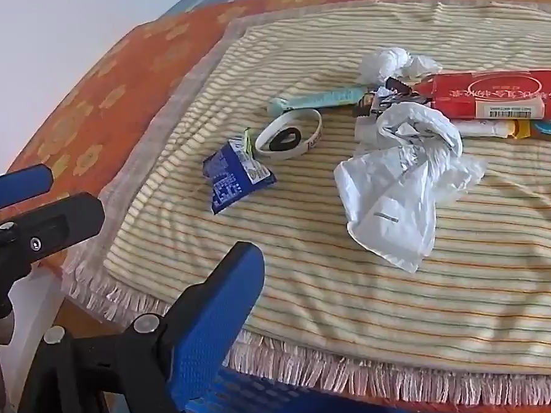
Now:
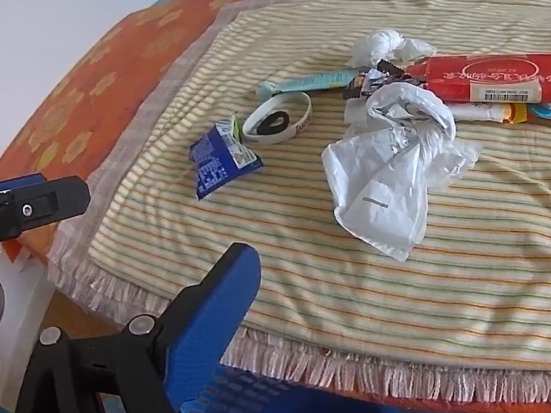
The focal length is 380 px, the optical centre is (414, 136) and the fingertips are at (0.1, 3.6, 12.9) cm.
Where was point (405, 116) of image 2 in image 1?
[413, 133]
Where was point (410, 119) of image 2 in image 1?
[418, 136]
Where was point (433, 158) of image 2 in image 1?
[440, 175]
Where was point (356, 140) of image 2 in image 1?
[366, 157]
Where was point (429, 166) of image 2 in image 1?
[437, 182]
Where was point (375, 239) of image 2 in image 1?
[386, 252]
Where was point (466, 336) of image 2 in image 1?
[473, 343]
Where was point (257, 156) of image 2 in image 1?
[270, 171]
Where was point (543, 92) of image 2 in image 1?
[546, 108]
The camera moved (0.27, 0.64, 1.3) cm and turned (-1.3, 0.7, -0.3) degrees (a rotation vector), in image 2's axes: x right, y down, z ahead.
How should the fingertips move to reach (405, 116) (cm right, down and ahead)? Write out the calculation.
Same point in image 1: (413, 133)
Lens distortion: small
Corrected for the turn = (413, 133) rotated by (1.3, -0.7, 0.3) degrees = (408, 124)
Shift in y = 124 - 116 = 8 px, too small to triangulate
Depth: about 26.6 cm
Right of the camera = (x - centre x) * depth / focal length = (405 - 414) * 26.6 / 380 = -0.6 cm
Down from the camera = (y - centre y) * depth / focal length = (116 - 136) * 26.6 / 380 = -1.4 cm
Offset = (right, down, depth) - fingertips = (-0.6, -1.4, 26.6) - (0.1, 3.6, 12.9) = (-0.7, -5.0, 13.7) cm
Would closing now pinch that exact spot? no
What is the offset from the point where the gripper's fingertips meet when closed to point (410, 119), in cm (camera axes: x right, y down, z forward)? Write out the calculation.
Same point in image 1: (418, 136)
Lens distortion: small
Corrected for the turn = (418, 136) rotated by (1.3, -0.7, 0.3) degrees = (413, 127)
Shift in y = 127 - 119 = 8 px, too small to triangulate
Depth: about 26.7 cm
Right of the camera = (x - centre x) * depth / focal length = (410 - 414) * 26.7 / 380 = -0.3 cm
Down from the camera = (y - centre y) * depth / focal length = (119 - 136) * 26.7 / 380 = -1.2 cm
Offset = (right, down, depth) - fingertips = (-0.3, -1.2, 26.7) - (0.1, 3.6, 12.9) = (-0.4, -4.8, 13.8) cm
Would closing now pinch that exact spot? no
